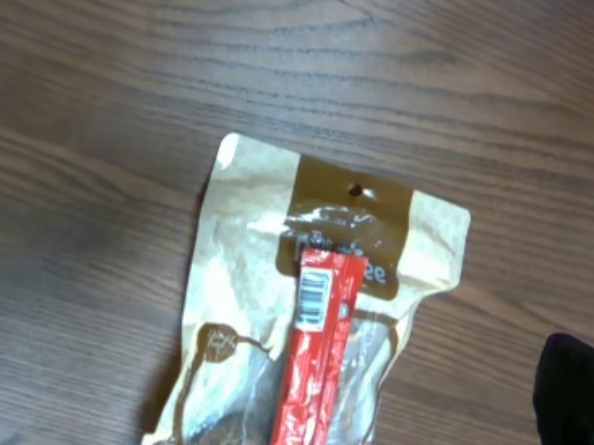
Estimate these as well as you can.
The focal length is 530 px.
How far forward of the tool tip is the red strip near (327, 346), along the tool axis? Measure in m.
0.134
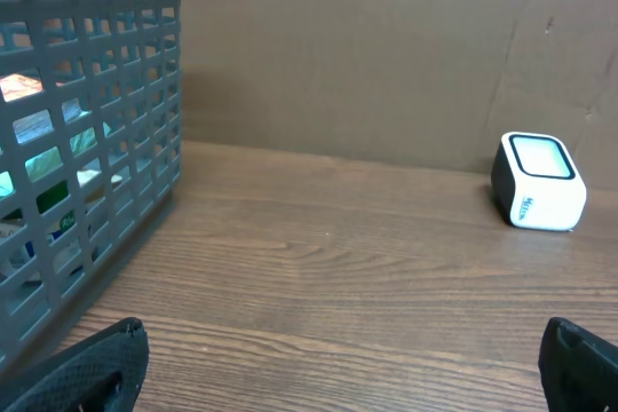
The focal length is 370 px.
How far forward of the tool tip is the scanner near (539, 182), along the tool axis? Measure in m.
0.348
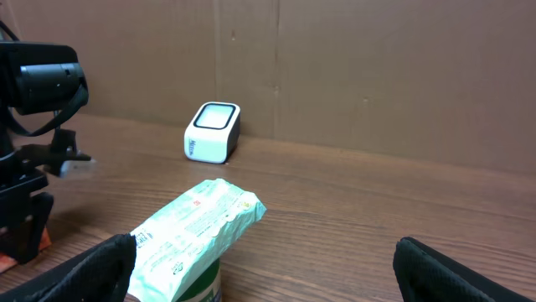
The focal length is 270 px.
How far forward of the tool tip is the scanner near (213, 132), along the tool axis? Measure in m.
0.411
